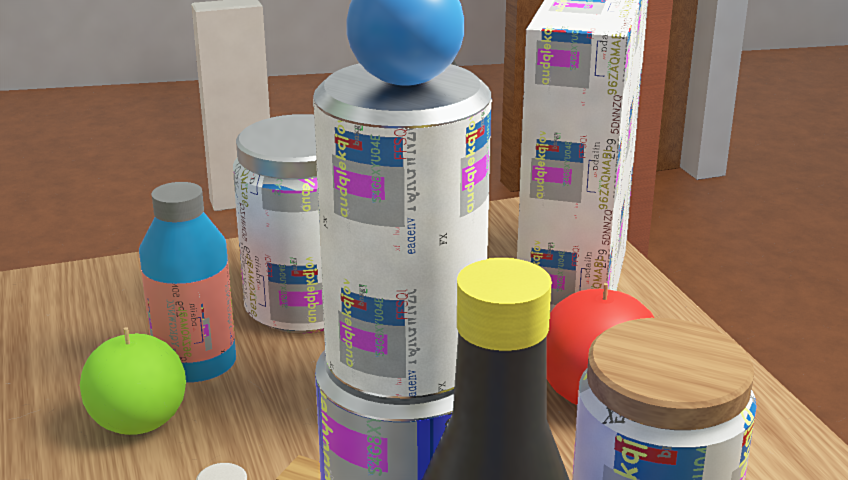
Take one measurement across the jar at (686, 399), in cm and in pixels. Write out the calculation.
Actual size ≈ 7.8 cm
Edges: (578, 399), (754, 399)
Size in the image = 754 − 578 = 176 px
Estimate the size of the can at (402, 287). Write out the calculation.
Actual size ≈ 12.3 cm
Edges: (402, 85), (402, 400)
Size in the image = 400 − 85 = 315 px
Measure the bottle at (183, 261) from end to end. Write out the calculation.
Actual size ≈ 12.6 cm
Edges: (176, 182), (196, 381)
Size in the image = √((196 − 176)² + (381 − 182)²) = 200 px
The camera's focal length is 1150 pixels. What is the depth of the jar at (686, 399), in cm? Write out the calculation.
Distance from the camera = focal length × actual size / size in the image = 1150 × 7.8 / 176 = 51.0 cm
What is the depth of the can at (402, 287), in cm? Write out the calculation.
Distance from the camera = focal length × actual size / size in the image = 1150 × 12.3 / 315 = 44.9 cm
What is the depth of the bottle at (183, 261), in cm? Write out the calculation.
Distance from the camera = focal length × actual size / size in the image = 1150 × 12.6 / 200 = 72.5 cm
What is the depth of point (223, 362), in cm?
72.9
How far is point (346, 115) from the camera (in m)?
0.403
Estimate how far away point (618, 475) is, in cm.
51.5
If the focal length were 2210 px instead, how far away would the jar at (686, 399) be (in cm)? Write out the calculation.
Distance from the camera = focal length × actual size / size in the image = 2210 × 7.8 / 176 = 97.9 cm
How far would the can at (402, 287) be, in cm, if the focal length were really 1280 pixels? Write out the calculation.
Distance from the camera = focal length × actual size / size in the image = 1280 × 12.3 / 315 = 50.0 cm
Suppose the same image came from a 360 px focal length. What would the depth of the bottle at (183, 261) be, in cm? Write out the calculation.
Distance from the camera = focal length × actual size / size in the image = 360 × 12.6 / 200 = 22.7 cm
